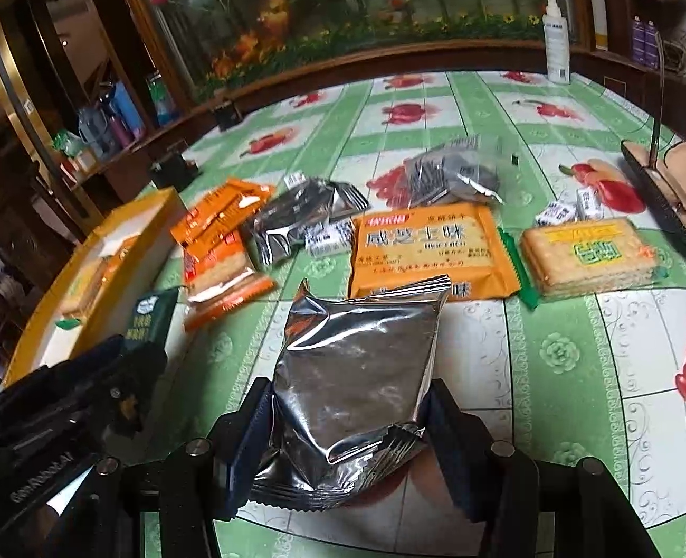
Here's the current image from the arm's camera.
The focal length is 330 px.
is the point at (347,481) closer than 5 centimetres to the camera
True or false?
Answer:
False
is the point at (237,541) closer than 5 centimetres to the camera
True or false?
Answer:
False
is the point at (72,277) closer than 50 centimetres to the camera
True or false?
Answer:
True
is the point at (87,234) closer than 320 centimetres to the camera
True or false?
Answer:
True
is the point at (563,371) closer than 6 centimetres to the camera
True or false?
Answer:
False
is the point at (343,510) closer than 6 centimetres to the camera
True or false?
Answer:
False
